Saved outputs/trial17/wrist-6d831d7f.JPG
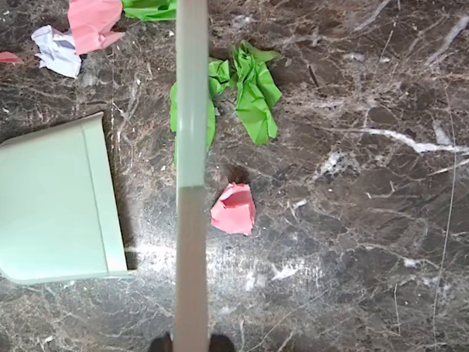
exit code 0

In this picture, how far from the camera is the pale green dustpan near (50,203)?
33.5 cm
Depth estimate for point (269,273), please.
34.7 cm
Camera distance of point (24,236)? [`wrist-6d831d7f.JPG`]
34.0 cm
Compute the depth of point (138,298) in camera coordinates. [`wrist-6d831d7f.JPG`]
35.5 cm
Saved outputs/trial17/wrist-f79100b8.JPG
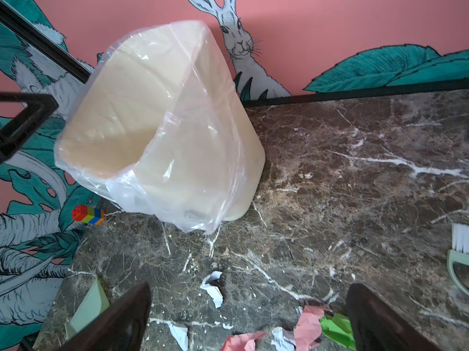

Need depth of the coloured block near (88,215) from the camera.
59.4 cm
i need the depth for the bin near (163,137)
19.6 cm
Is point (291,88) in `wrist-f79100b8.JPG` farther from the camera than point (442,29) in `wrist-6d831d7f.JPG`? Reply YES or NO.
YES
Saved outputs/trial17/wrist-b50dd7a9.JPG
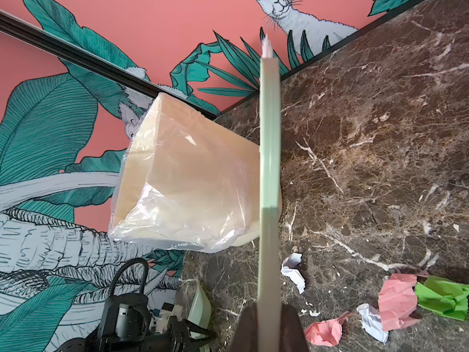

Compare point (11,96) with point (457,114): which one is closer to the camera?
point (457,114)
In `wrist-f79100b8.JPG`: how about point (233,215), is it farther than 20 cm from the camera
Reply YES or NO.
YES
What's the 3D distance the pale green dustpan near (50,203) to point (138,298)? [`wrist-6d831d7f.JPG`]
10.7 cm
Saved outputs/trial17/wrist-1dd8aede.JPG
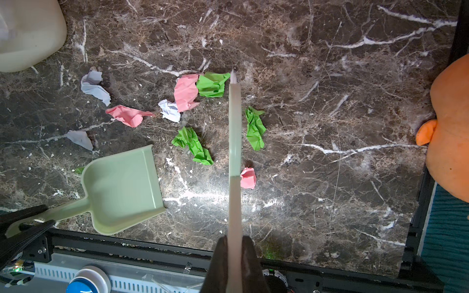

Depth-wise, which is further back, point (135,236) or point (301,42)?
point (135,236)
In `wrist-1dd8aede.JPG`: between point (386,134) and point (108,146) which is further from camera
point (108,146)
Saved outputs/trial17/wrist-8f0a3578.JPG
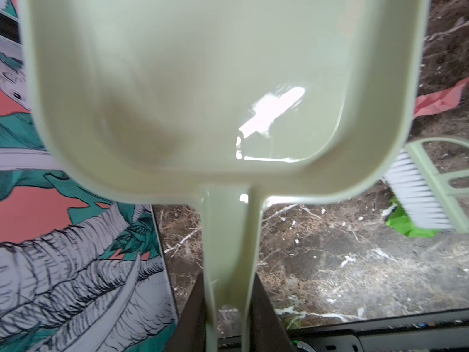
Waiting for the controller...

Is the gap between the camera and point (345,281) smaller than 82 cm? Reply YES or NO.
YES
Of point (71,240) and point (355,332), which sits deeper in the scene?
point (71,240)
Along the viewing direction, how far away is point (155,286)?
51.3 cm
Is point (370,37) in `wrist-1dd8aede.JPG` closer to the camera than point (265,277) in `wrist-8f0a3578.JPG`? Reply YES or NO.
YES
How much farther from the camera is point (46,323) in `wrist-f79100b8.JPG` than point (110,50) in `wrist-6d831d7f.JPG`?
25.8 cm
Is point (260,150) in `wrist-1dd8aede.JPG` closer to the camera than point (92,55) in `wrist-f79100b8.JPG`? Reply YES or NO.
YES
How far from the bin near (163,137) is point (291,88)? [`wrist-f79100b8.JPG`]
39.4 cm
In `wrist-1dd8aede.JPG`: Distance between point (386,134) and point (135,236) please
52.3 cm
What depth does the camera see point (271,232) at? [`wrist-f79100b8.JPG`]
37.6 cm
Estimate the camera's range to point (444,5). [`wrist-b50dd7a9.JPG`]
34.0 cm
